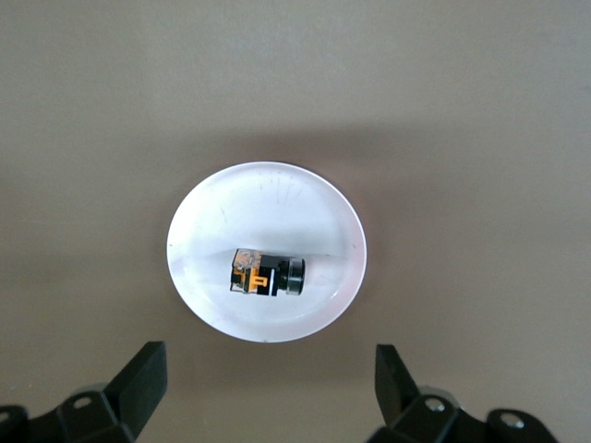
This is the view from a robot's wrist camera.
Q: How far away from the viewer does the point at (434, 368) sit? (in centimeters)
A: The depth is 40.0 cm.
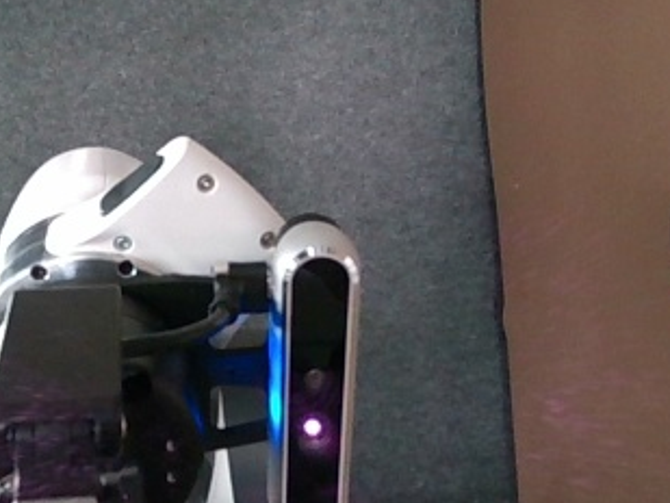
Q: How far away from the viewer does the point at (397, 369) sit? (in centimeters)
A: The depth is 152.7 cm.
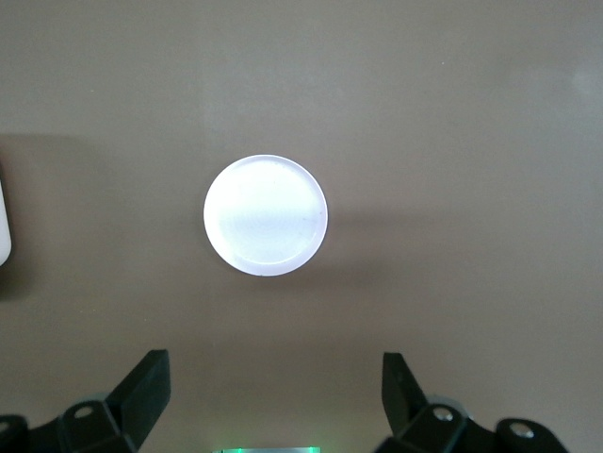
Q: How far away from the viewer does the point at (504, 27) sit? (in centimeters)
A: The depth is 51.5 cm.
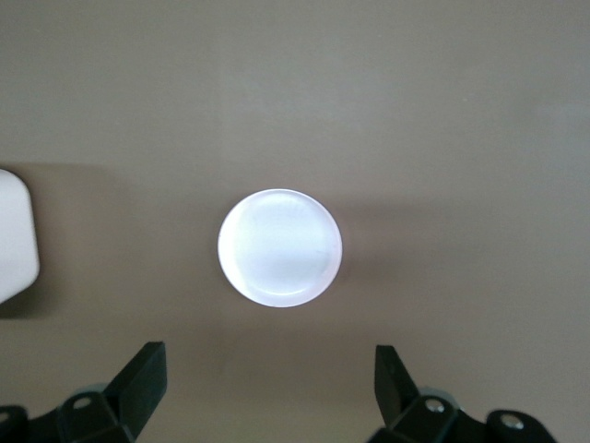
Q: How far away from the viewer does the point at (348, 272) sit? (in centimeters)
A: The depth is 55.8 cm.
